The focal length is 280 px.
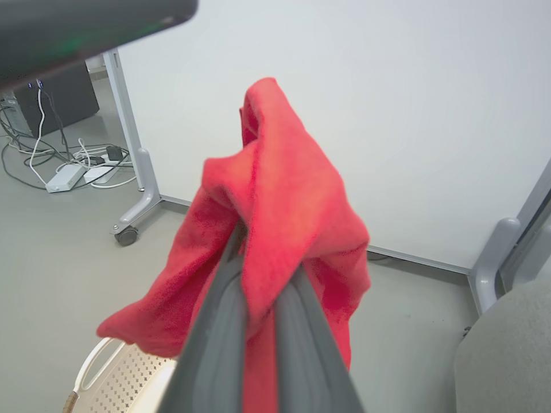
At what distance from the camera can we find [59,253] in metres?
0.796

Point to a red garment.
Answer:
(288,200)

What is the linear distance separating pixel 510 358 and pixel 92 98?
2.302 meters

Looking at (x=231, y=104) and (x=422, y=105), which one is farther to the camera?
(x=231, y=104)

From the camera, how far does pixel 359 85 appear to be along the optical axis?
542mm

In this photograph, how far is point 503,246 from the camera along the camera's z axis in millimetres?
619

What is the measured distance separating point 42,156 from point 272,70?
4.405 feet

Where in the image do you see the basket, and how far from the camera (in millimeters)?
(127, 376), 464 millimeters

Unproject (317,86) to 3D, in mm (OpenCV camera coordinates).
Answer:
(85, -244, 569)

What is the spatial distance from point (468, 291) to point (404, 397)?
355 mm

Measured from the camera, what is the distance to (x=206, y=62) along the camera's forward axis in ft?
2.023

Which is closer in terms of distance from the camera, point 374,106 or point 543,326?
point 543,326

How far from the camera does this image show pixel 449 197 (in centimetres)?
60.4

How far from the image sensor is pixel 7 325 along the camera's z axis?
0.603m

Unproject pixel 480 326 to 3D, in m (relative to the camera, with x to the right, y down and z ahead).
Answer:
(0.311, 0.183, 0.426)

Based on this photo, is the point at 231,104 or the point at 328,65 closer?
the point at 328,65

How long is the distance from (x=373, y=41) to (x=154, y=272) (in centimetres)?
73.7

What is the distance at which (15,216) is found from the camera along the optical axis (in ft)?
3.044

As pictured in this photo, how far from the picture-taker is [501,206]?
0.577m
